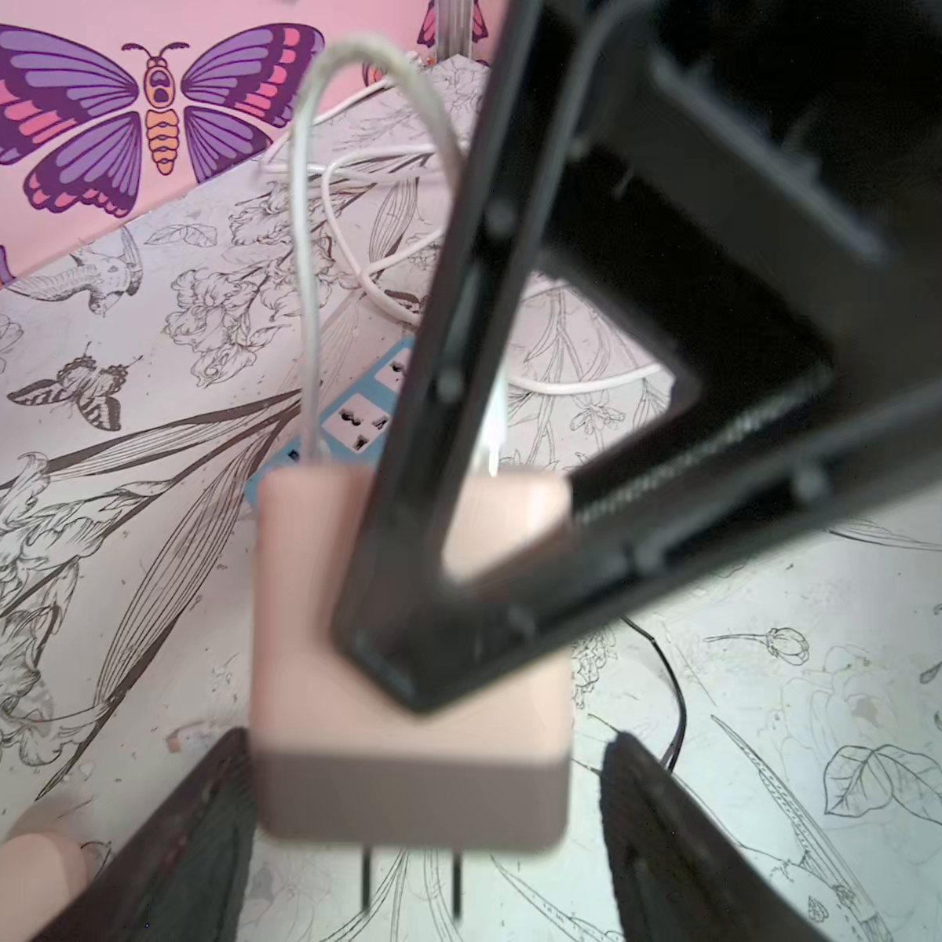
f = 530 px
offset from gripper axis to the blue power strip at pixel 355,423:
Left 49 mm, down 45 mm.
